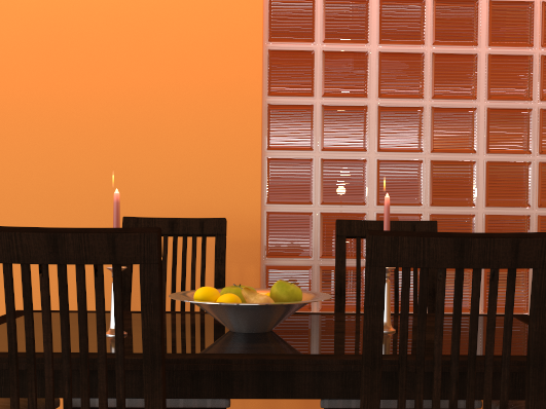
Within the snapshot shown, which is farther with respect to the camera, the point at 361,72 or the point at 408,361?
the point at 361,72

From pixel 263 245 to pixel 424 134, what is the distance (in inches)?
25.2

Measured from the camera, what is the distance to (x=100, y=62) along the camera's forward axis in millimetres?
2996

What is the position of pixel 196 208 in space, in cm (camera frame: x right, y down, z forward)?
(-25, 1, 299)

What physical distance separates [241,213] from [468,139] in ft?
2.58

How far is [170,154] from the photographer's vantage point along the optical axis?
299cm

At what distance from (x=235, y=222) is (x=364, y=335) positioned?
167cm

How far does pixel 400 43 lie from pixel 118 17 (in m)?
0.91

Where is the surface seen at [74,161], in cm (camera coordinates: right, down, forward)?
(-64, -14, 300)

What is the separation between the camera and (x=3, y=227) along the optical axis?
133 cm

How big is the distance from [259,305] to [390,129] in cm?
136

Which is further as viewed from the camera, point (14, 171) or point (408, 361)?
point (14, 171)

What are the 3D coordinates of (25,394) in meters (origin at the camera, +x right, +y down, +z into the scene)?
(-0.42, 0.33, 1.59)

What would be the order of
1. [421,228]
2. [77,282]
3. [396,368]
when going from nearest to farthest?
[77,282]
[396,368]
[421,228]

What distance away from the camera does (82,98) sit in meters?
3.00

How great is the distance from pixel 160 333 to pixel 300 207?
168 cm

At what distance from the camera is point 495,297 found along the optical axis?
132cm

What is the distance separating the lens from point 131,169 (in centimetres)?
299

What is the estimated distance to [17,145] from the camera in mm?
3005

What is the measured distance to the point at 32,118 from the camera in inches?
118

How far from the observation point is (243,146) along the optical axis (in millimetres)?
2981

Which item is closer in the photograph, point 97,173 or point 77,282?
point 77,282

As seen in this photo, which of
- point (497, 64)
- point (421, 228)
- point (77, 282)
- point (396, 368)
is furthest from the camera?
point (497, 64)
